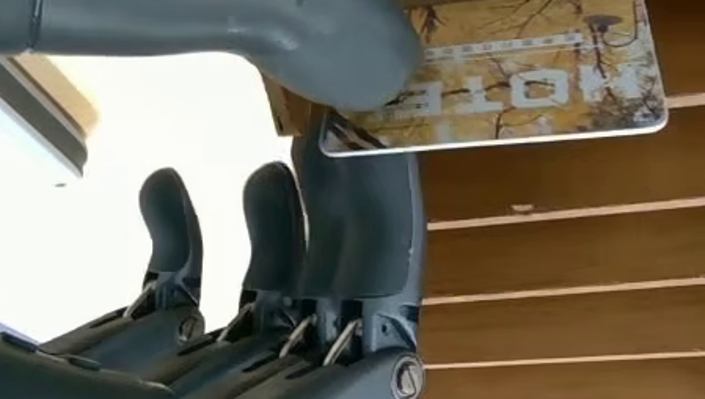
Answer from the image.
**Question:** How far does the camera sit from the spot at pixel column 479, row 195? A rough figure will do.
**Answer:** 16 centimetres

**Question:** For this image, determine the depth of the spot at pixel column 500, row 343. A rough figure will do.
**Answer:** 19 centimetres

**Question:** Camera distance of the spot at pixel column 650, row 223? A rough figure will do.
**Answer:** 17 centimetres

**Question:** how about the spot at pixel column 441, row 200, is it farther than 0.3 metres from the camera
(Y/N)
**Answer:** N

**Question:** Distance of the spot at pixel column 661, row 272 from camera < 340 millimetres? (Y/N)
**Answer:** Y

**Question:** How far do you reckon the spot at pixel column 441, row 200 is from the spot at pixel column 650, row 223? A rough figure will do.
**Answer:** 5 centimetres

